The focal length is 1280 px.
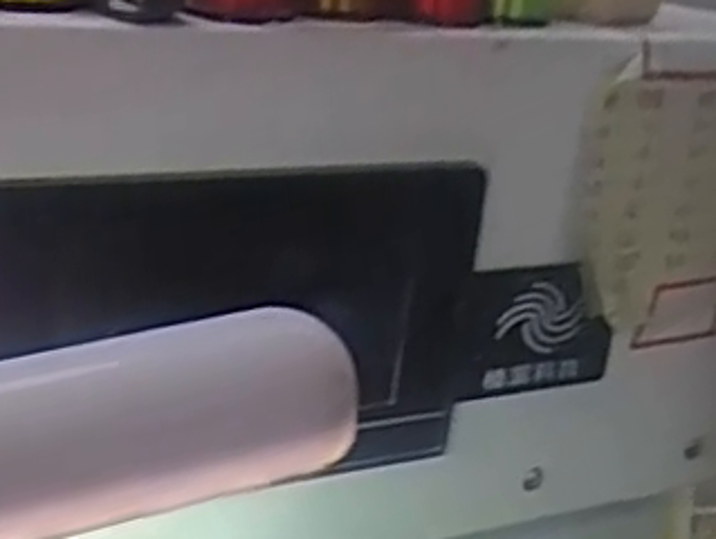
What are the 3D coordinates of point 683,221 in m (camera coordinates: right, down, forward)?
(0.097, -0.014, 0.386)

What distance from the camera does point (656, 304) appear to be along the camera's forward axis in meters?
0.40

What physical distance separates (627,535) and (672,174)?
0.17m

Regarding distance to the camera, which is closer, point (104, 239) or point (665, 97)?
point (104, 239)

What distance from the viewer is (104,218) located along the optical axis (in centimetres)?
30.4

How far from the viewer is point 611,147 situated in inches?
14.33

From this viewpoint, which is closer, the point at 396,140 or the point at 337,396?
the point at 337,396

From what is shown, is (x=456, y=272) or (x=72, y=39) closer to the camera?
(x=72, y=39)

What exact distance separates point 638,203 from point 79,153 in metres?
0.17

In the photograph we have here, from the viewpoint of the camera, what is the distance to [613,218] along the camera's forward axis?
14.62 inches

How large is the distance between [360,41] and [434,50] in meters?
0.02

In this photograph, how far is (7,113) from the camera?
10.74 inches

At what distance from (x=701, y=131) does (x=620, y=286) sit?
5.1 centimetres

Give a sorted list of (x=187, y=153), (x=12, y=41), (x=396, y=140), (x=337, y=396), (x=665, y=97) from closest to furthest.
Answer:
1. (x=337, y=396)
2. (x=12, y=41)
3. (x=187, y=153)
4. (x=396, y=140)
5. (x=665, y=97)

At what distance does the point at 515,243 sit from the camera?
0.36 metres

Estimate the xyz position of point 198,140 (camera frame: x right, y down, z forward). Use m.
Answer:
(-0.038, -0.030, 0.302)

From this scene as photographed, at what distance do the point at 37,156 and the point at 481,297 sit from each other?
136 mm

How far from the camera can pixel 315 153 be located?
32.1 cm

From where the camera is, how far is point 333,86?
317 mm

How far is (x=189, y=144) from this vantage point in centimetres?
30.0

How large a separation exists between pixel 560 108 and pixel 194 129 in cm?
10.7

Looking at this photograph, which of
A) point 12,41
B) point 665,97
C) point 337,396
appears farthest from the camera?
point 665,97

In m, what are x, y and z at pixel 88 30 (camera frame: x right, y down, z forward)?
(-0.058, -0.052, 0.278)
